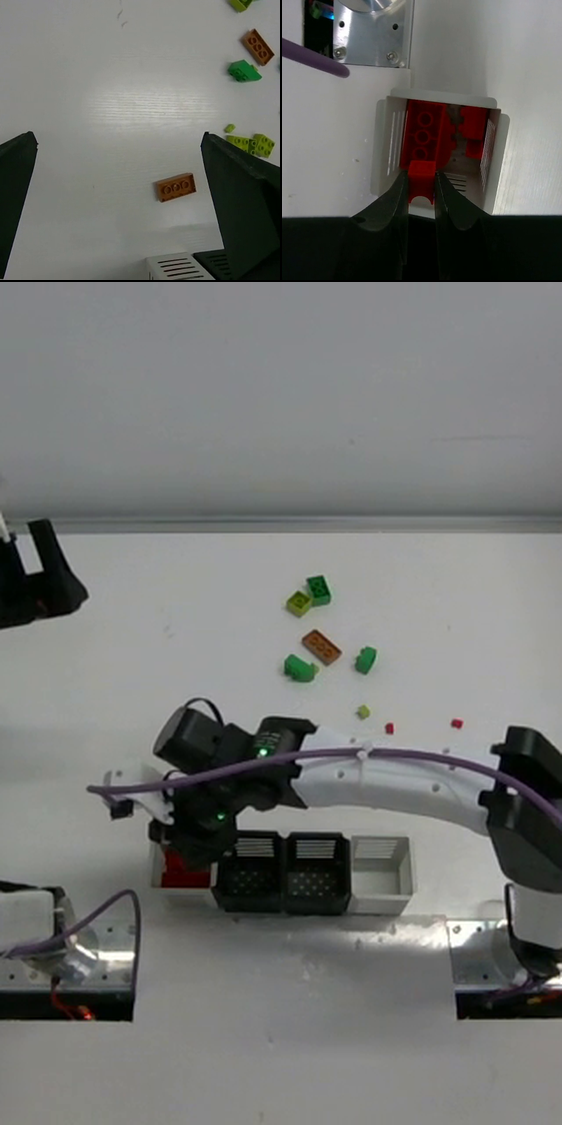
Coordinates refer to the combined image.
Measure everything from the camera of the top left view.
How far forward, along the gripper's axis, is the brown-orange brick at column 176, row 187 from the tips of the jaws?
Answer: 11.6cm
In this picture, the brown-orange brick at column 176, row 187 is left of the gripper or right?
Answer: right
